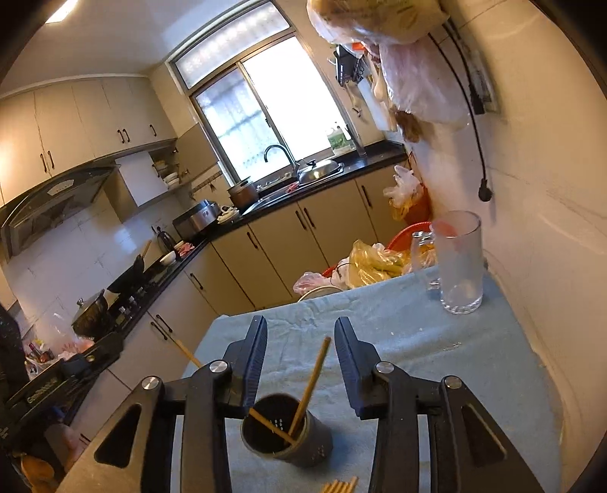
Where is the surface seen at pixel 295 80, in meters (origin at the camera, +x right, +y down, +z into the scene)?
(-0.031, -1.461, 1.459)

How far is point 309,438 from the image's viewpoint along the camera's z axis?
7.53 inches

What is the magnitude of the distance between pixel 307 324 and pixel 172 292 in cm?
103.5

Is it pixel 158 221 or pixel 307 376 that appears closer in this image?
pixel 307 376

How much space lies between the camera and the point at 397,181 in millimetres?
974

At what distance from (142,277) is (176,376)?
0.645m

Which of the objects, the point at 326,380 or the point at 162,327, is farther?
the point at 162,327

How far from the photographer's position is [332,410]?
284 millimetres

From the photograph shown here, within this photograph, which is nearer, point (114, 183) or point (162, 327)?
point (162, 327)

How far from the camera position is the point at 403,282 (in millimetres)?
441

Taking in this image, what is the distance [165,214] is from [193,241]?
58.5 centimetres

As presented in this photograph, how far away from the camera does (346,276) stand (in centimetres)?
82.7

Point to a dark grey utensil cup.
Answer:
[285,426]

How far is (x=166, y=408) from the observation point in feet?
0.198

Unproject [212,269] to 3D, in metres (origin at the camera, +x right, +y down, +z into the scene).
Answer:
(-0.613, 0.054, 1.565)

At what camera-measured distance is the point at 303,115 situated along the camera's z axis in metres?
1.612

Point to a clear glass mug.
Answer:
(458, 261)

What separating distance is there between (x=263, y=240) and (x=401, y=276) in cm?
117.9

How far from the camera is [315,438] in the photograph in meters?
0.202
